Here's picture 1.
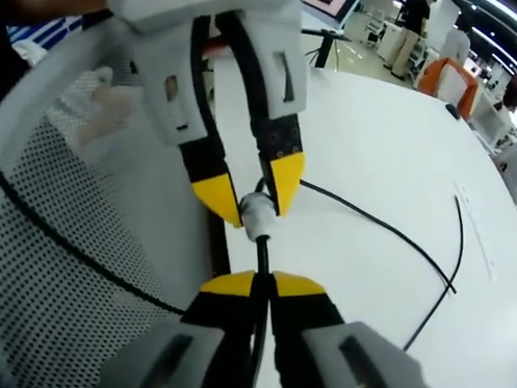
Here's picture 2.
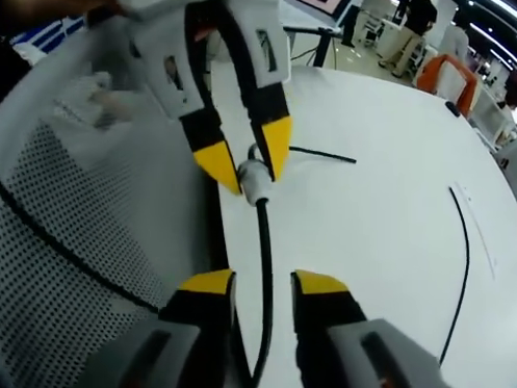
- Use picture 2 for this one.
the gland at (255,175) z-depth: 0.145 m
